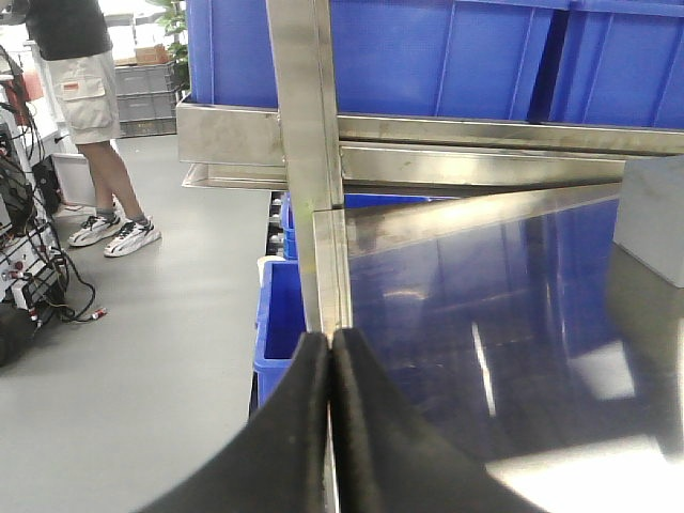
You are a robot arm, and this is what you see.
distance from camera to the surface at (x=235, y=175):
27.0 inches
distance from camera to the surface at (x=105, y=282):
86.0 inches
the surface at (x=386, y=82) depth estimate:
26.6 inches
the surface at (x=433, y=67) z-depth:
26.4 inches
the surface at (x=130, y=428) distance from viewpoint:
57.0 inches
